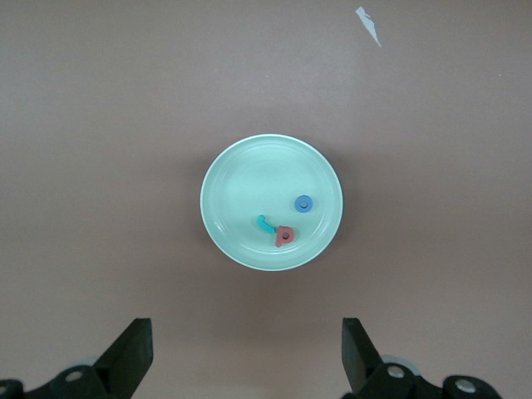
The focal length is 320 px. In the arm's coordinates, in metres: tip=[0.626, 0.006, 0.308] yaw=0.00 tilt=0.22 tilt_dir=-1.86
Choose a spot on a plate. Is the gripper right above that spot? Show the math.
Plate: at (255, 180)
Spot straight below the gripper: (274, 182)
Error right in the image ~ -0.027 m
Error up in the image ~ 0.003 m
Image right, in the arm's axes = (cos(yaw), sin(yaw)) = (cos(0.00), sin(0.00)) = (1.000, 0.000)
Image up, in the arm's axes = (-sin(yaw), cos(yaw)) = (0.000, 1.000)
Move = error right * image right + error up * image up = -0.027 * (1.000, 0.000) + 0.003 * (0.000, 1.000) = (-0.027, 0.003) m
Target = tip + move = (0.626, 0.006) + (-0.027, 0.003) = (0.599, 0.009) m
Length of the move = sqrt((-0.027)**2 + 0.003**2) = 0.027 m
Lined up (within 0.02 m)? 0.027 >= 0.02, so no
